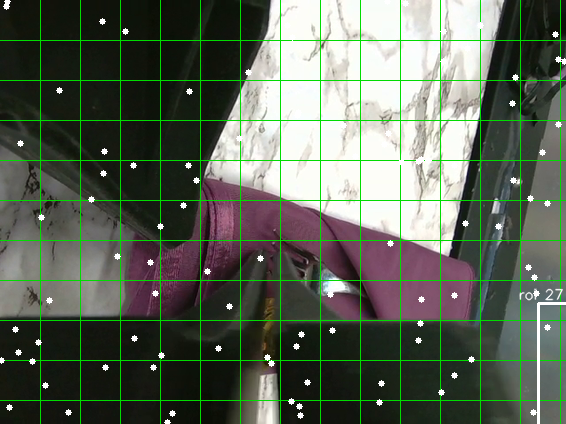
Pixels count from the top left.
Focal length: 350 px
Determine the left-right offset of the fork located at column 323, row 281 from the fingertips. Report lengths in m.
Right 0.027 metres.
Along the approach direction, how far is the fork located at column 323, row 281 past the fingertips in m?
0.013 metres.
